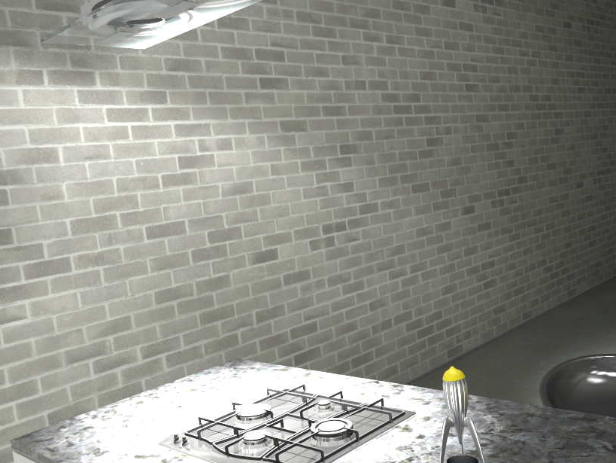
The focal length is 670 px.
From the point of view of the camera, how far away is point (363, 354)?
4740 mm

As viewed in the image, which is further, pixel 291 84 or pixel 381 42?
pixel 381 42

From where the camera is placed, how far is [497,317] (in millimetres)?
6155

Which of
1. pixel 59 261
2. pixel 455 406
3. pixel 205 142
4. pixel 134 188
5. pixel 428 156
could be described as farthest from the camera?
pixel 428 156

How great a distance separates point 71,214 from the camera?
3.18 meters

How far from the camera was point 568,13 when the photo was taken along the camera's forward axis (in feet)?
24.6

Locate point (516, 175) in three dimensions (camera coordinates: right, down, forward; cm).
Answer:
(200, -54, 650)

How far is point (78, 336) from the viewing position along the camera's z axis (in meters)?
3.18

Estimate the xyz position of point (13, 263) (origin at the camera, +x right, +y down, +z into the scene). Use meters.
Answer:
(-1.33, 0.14, 2.97)

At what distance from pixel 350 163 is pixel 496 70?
7.72 feet

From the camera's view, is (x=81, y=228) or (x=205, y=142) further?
(x=205, y=142)

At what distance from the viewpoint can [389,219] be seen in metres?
5.02

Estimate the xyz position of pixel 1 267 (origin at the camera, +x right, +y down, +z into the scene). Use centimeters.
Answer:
(-136, 16, 293)

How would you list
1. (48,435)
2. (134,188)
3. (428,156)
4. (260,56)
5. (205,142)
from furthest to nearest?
(428,156) → (260,56) → (205,142) → (134,188) → (48,435)

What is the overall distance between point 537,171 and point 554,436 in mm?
5657

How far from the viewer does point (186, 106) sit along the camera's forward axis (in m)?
3.70

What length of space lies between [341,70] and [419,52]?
3.26 ft

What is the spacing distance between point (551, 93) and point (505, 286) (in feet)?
7.34

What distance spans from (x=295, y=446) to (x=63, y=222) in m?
1.97

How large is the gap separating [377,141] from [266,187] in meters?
1.19

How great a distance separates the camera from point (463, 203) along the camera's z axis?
19.0 ft

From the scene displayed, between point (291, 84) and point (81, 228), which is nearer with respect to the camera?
point (81, 228)

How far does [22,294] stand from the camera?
2990 millimetres
